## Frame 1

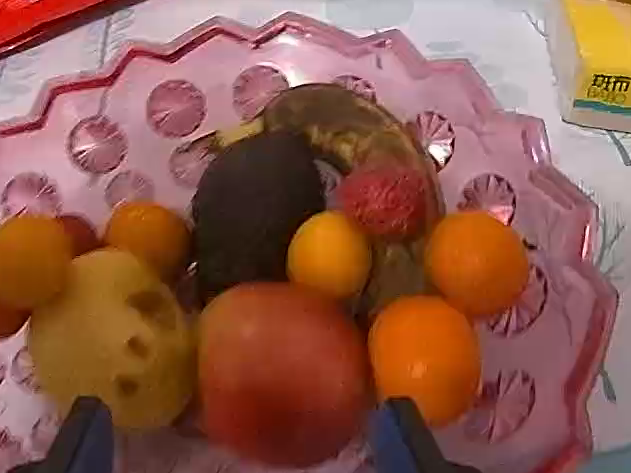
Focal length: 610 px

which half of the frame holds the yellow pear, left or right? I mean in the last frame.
Left.
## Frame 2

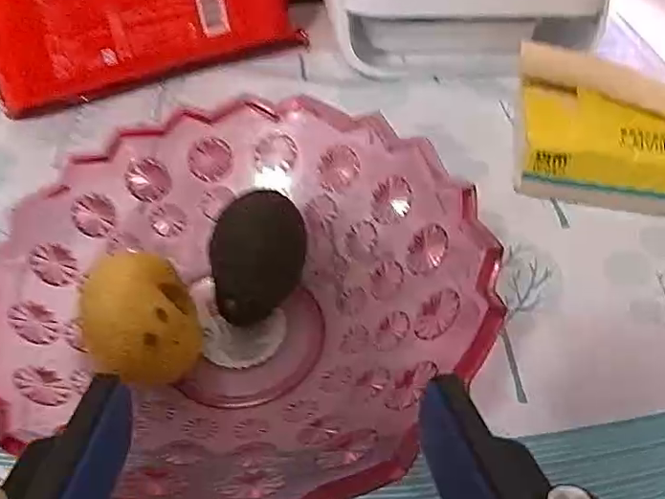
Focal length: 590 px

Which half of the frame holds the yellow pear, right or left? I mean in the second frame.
Left.
